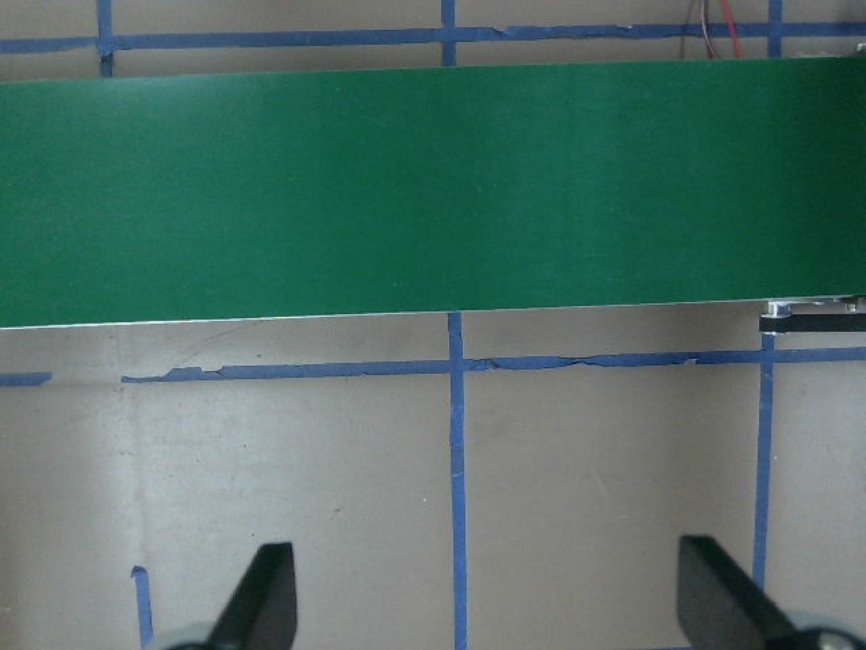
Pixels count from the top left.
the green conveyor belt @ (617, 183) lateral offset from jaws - right 10.1 centimetres
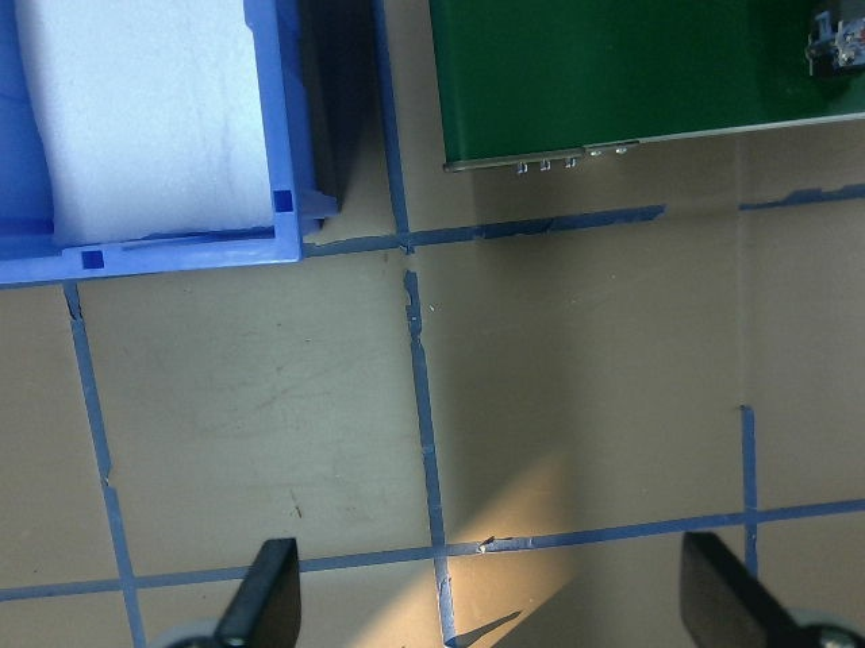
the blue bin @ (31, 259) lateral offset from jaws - left 20.9 centimetres
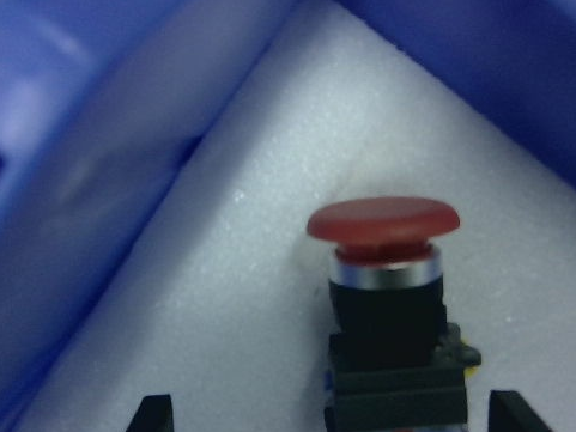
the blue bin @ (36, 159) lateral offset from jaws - left 3.4 centimetres
